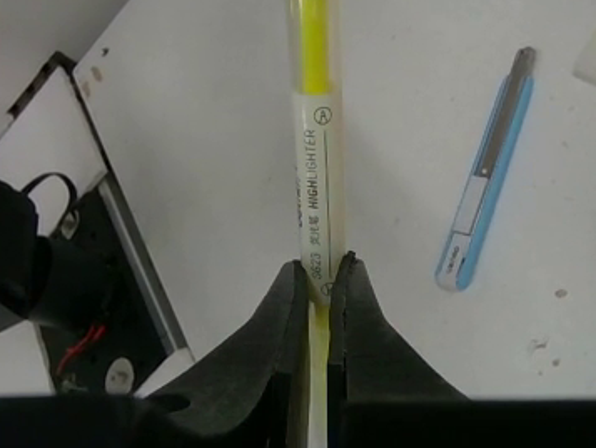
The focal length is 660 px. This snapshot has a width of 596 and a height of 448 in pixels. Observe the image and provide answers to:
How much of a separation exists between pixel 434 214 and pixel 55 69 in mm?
522

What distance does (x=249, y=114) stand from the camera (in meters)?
0.500

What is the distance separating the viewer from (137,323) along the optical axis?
499 mm

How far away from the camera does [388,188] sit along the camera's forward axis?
15.59 inches

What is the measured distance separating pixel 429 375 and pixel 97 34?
734 mm

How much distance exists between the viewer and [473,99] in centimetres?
37.5

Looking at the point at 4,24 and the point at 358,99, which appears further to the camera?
the point at 4,24

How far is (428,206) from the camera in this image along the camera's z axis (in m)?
0.373

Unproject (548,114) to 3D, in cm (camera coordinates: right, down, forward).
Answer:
(13.4, -5.8, 34.1)

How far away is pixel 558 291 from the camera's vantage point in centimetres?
31.1

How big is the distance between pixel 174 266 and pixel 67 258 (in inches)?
2.96

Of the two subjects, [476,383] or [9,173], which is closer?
[476,383]

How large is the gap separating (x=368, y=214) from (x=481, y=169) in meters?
0.079

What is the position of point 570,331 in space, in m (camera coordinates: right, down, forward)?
(0.127, 0.050, 0.302)

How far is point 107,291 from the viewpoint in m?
0.516

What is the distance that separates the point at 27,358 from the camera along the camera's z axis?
582 millimetres

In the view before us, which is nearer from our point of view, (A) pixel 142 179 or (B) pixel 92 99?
(A) pixel 142 179

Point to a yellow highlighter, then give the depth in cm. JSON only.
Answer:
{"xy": [311, 102], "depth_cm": 12.2}
